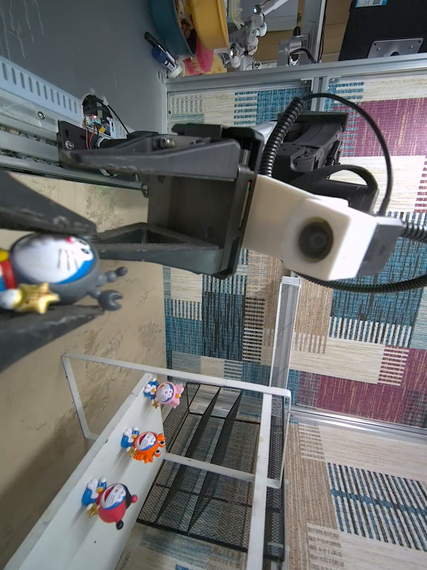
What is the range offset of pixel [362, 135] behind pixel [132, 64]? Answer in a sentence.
Along the optical axis, pixel [362, 135] is offset behind pixel [132, 64] by 4.0 inches.
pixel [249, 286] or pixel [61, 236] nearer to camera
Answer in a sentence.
In the comparison between pixel [249, 286] and pixel [61, 236], the closer to the camera is pixel [61, 236].
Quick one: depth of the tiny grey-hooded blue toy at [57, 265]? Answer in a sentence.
Seen from the camera, the tiny grey-hooded blue toy at [57, 265] lies at a depth of 3.0 inches.
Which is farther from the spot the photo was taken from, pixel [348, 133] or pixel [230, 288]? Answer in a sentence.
Of the pair pixel [348, 133] and pixel [230, 288], the one farther out is pixel [230, 288].
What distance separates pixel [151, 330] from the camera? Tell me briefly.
Measured from the camera, pixel [151, 330] is 29.1 inches away.
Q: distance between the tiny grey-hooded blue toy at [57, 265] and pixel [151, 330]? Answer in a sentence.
The segment joining the tiny grey-hooded blue toy at [57, 265] and pixel [151, 330] has a length of 27.1 inches.
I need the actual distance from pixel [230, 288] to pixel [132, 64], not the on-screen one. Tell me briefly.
From pixel [230, 288] to pixel [132, 64] it is 24.8 inches.
